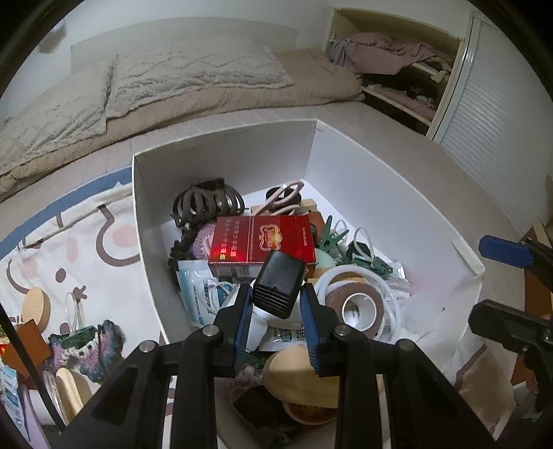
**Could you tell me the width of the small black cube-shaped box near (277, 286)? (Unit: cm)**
I'd say 2.4 cm.

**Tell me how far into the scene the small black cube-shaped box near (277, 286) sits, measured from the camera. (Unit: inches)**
4.4 in.

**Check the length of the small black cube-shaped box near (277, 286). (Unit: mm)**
35 mm.

